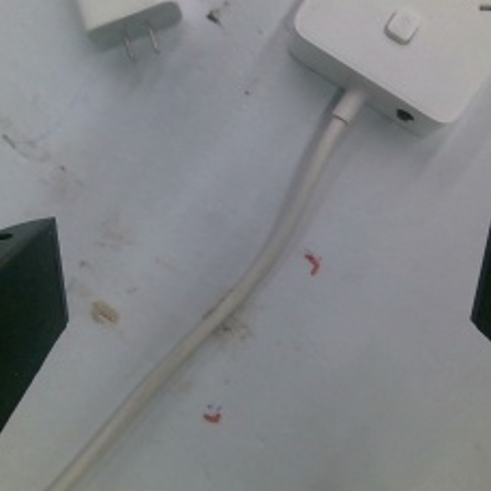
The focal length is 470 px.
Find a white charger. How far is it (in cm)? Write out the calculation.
Pixel: (127, 3)
Opposite edges: (82, 18), (181, 18)
Size in the image = 181 - 82 = 99 px
True size ≈ 4.8 cm
Depth = focal length × true size / size in the image = 470 × 4.8 / 99 = 22.8 cm
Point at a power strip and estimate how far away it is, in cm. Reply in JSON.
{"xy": [402, 35], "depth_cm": 20.2}
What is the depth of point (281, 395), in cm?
24.3
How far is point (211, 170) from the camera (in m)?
0.241
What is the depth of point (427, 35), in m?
0.203
